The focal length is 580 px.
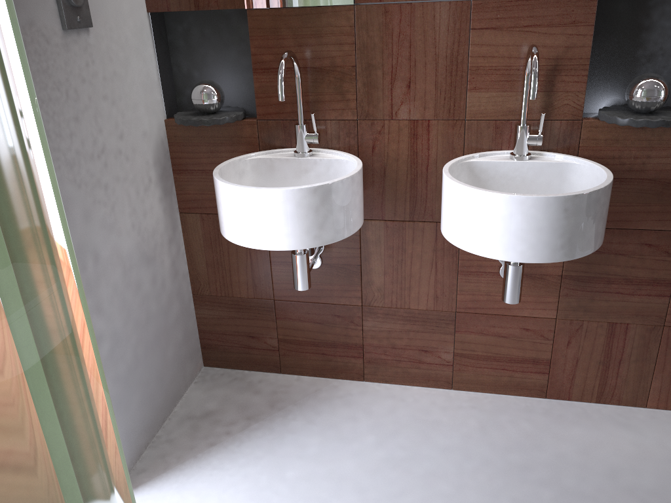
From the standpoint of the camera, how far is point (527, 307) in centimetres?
187

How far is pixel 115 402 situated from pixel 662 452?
163 centimetres

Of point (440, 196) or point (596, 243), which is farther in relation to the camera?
point (440, 196)

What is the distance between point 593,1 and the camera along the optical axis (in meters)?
1.49

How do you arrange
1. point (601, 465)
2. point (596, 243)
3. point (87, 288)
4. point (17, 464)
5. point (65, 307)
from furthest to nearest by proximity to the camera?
point (601, 465) → point (87, 288) → point (596, 243) → point (65, 307) → point (17, 464)

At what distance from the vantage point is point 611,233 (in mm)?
1717

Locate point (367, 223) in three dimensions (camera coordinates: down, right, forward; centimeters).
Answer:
(-9, 10, 187)

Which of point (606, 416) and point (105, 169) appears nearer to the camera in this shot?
point (105, 169)

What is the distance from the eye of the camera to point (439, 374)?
2.04 metres

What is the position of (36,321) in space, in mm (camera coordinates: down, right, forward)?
(33, -142, 275)

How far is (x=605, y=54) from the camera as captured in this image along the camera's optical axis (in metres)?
1.63

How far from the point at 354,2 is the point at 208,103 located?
519 millimetres

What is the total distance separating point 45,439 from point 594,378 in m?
1.95

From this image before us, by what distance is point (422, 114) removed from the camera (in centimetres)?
169

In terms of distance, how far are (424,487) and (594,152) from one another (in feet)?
3.49

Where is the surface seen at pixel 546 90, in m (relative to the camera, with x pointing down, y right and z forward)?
(-0.44, 0.58, 1.59)

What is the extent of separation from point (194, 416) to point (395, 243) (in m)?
0.90

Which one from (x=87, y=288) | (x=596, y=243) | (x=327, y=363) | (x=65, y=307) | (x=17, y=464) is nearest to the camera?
(x=17, y=464)

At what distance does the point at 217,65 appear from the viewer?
73.8 inches

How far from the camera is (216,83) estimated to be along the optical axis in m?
1.77

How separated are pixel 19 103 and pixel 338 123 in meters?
1.54

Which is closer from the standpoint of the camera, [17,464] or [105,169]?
[17,464]

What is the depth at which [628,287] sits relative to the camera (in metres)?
1.77
